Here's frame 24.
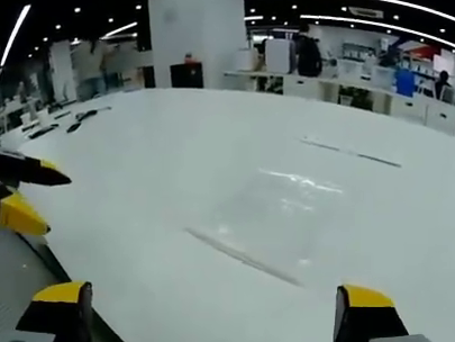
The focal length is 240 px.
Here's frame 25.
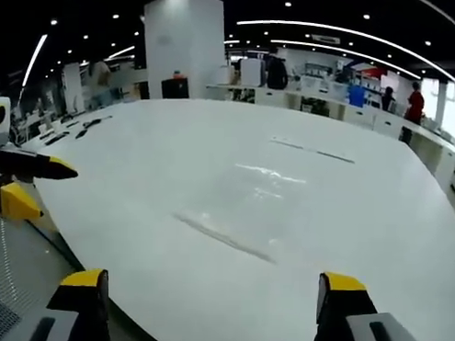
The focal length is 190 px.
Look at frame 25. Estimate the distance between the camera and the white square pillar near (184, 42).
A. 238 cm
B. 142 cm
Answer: A
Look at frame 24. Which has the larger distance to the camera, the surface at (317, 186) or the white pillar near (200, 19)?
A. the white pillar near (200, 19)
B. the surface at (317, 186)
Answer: A
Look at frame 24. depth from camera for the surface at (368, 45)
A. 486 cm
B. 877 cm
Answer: A
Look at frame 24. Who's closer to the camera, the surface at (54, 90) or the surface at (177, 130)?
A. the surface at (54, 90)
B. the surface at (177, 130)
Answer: B
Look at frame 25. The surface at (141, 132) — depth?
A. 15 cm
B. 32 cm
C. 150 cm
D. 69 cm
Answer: D
